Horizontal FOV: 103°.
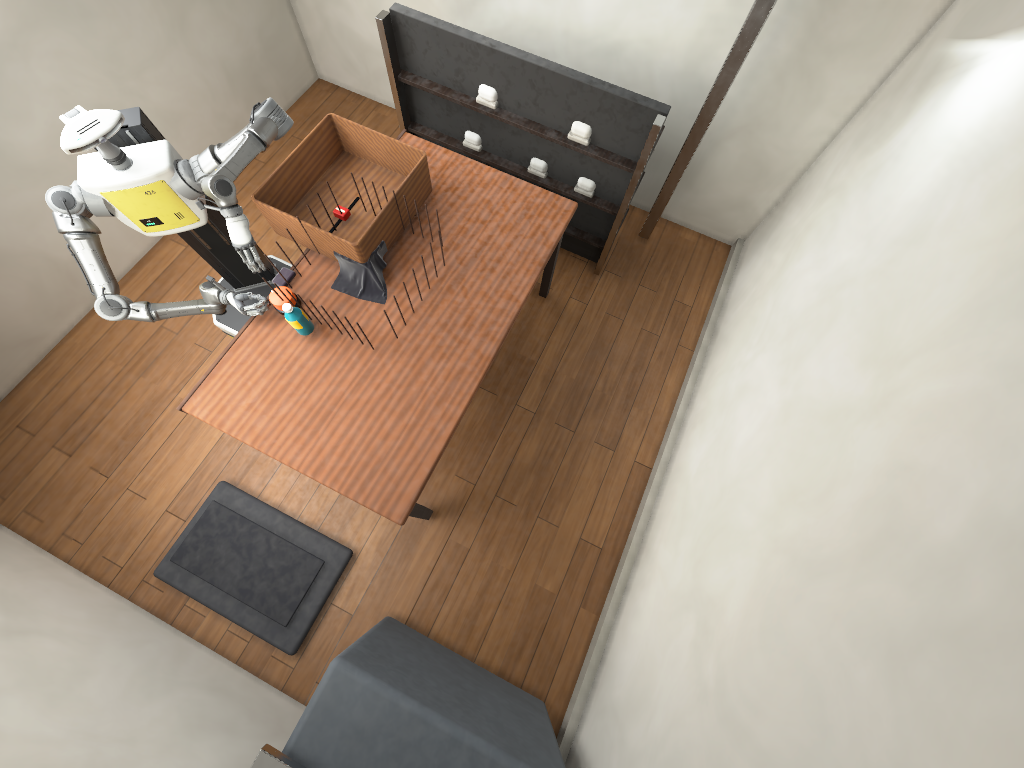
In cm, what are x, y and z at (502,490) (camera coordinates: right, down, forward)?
(-5.4, 60.5, 234.0)

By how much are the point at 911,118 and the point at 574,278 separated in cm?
170.7

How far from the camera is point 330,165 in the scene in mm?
2031

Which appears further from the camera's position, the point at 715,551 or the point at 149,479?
the point at 149,479

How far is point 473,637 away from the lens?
2087 mm

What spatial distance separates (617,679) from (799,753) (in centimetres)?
105.7

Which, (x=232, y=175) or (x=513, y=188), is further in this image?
(x=513, y=188)

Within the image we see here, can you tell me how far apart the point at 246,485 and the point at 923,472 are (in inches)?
108.26

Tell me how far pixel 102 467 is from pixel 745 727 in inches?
122.88

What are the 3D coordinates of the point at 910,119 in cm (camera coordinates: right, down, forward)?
(147.5, -97.9, 152.5)

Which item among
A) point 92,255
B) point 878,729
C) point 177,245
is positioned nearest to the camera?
point 878,729

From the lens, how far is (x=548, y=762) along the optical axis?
1405 mm

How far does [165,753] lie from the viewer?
1.353 metres

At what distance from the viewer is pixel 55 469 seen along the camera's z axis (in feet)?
7.408

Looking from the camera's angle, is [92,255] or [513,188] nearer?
[92,255]

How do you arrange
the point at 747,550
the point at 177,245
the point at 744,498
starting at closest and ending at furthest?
the point at 747,550 < the point at 744,498 < the point at 177,245

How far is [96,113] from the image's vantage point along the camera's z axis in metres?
1.319

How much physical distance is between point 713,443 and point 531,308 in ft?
4.606

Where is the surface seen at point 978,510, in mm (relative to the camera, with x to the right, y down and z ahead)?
(815, 221, 720)

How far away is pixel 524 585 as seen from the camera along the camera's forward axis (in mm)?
2180

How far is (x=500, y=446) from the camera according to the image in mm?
2425

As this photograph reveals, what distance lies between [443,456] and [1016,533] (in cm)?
211.6

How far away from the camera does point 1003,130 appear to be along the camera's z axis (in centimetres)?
106.3
